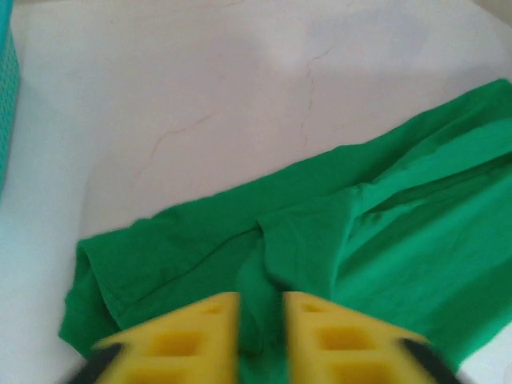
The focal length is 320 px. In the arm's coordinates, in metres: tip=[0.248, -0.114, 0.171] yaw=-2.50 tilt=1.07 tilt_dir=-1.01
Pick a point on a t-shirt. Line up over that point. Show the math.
T-shirt: at (400, 240)
Going straight down, the gripper lands at: (229, 368)
Gap right in the picture ≈ 0.151 m
Gap up in the picture ≈ 0.105 m
Picture right, in the arm's axes = (cos(yaw), sin(yaw)) = (cos(-2.50), sin(-2.50)) = (-0.801, -0.598)
Picture up, in the arm's axes = (-sin(yaw), cos(yaw)) = (0.598, -0.801)
Move = gap right × picture right + gap up × picture up = 0.151 × (-0.801, -0.598) + 0.105 × (0.598, -0.801) = (-0.058, -0.174) m
Goal = tip + move = (0.248, -0.114) + (-0.058, -0.174) = (0.190, -0.288) m
Distance to move = √((-0.058)² + (-0.174)²) = 0.183 m
Already lined up (within 0.02 m)? 0.183 ≥ 0.02, so no
